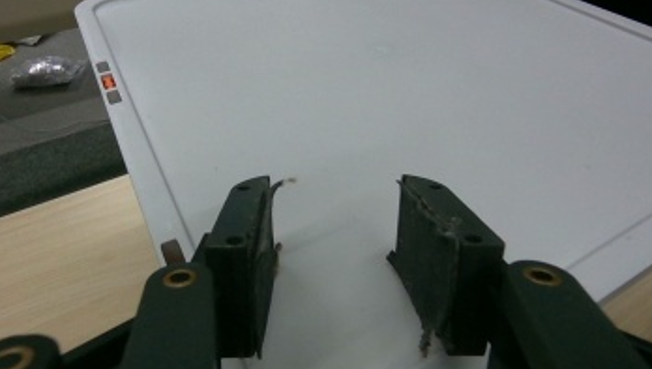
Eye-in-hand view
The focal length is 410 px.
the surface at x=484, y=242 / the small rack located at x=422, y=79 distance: 0.121 m
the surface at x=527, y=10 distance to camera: 0.224 m
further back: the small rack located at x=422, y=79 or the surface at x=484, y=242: The small rack located at x=422, y=79
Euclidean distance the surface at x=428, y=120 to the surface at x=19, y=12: 1.415 m
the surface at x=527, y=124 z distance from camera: 0.157 m
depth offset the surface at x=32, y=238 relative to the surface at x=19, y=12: -0.809 m
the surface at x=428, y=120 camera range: 0.158 m
